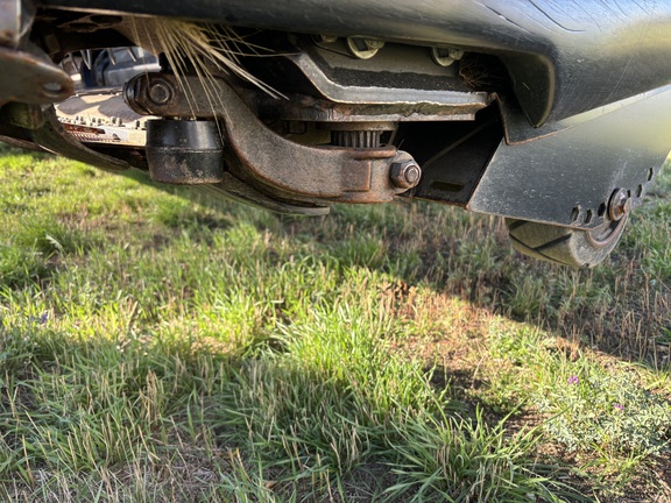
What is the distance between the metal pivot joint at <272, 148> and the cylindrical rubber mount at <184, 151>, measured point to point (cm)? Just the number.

7.2

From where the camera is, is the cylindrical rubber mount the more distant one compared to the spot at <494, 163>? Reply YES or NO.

NO

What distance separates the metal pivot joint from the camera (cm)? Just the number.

78.3

